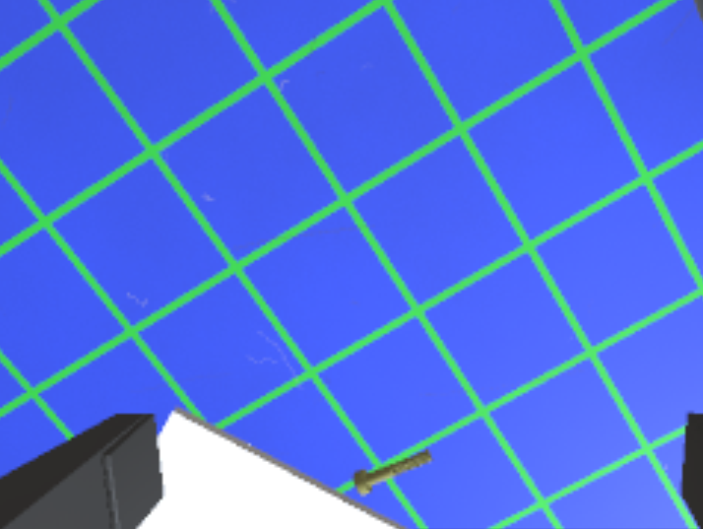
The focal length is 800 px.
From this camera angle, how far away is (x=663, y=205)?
0.160 metres

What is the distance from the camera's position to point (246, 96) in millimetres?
168

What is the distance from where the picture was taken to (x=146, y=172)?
175 mm

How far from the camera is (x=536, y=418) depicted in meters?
0.175

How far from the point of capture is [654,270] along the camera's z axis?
163 mm

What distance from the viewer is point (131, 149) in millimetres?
174

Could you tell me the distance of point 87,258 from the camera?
7.12 inches

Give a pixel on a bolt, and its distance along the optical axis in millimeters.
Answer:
(388, 471), 179 millimeters
